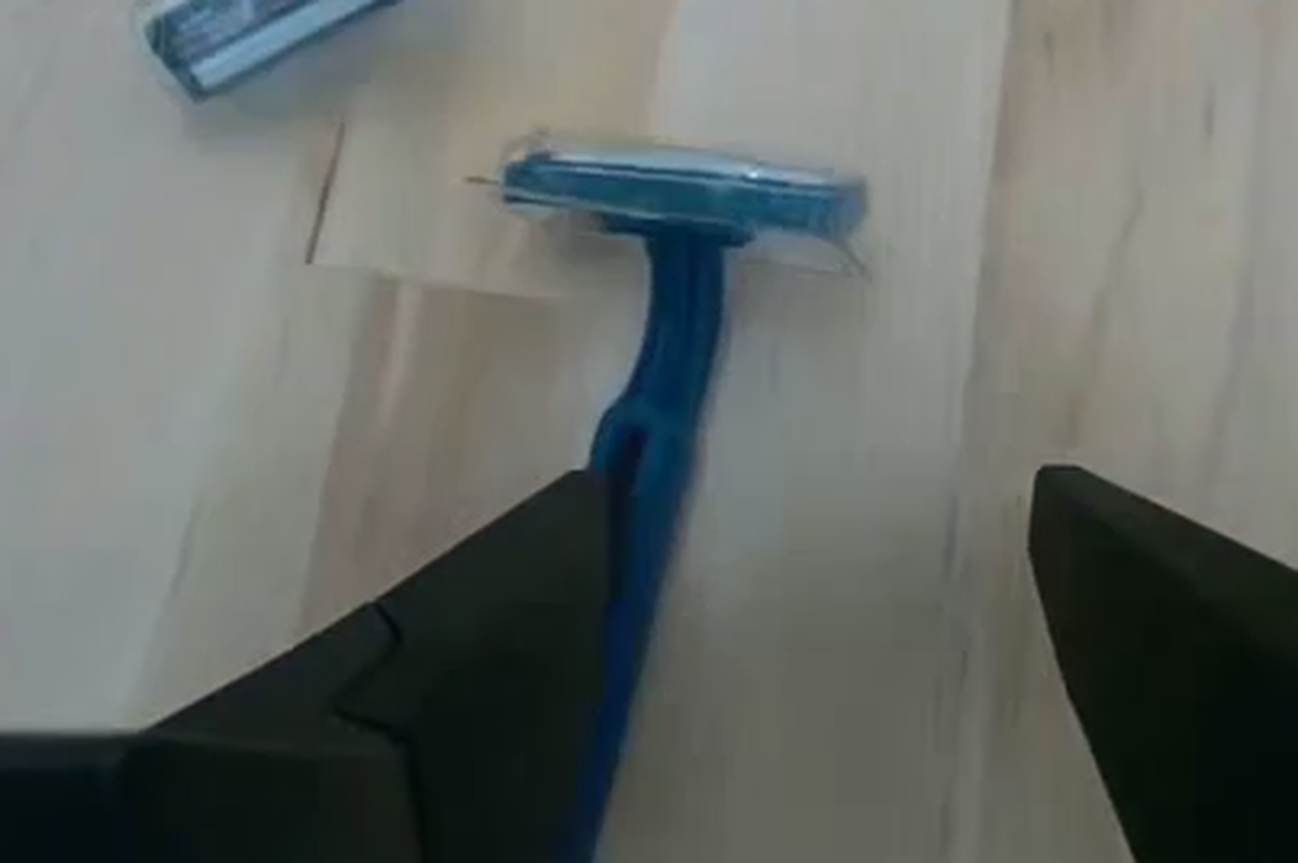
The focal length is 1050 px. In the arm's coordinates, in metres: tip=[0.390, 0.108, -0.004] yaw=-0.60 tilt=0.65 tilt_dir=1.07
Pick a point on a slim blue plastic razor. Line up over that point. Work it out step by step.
Slim blue plastic razor: at (655, 336)
Going straight down, the gripper lands at: (833, 504)
Gap right in the picture ≈ -0.021 m
Gap up in the picture ≈ 0.020 m
Picture right, in the arm's axes = (cos(yaw), sin(yaw)) = (cos(-0.60), sin(-0.60)) = (0.825, -0.565)
Picture up, in the arm's axes = (-sin(yaw), cos(yaw)) = (0.565, 0.825)
Move = gap right × picture right + gap up × picture up = -0.021 × (0.825, -0.565) + 0.020 × (0.565, 0.825) = (-0.006, 0.028) m
Goal = tip + move = (0.390, 0.108) + (-0.006, 0.028) = (0.384, 0.136) m
Length of the move = √((-0.006)² + 0.028²) = 0.029 m
Lined up to begin with (within 0.02 m)? 0.029 ≥ 0.02, so no
